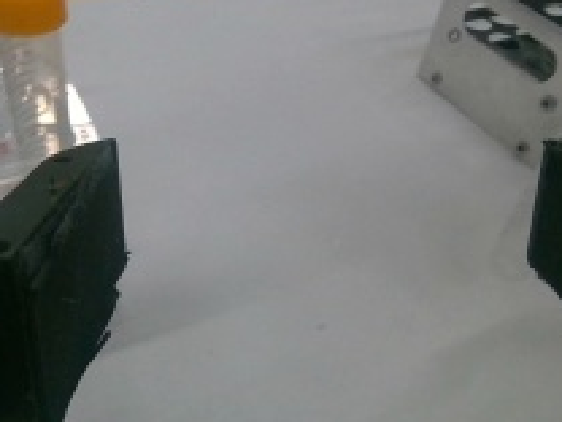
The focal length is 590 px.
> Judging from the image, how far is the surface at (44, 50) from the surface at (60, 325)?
101 millimeters
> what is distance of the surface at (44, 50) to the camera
150 millimeters
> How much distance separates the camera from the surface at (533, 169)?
323 millimeters
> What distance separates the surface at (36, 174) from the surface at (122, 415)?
133 millimeters
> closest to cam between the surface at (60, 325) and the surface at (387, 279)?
The surface at (60, 325)
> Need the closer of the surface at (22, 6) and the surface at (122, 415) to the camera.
The surface at (22, 6)
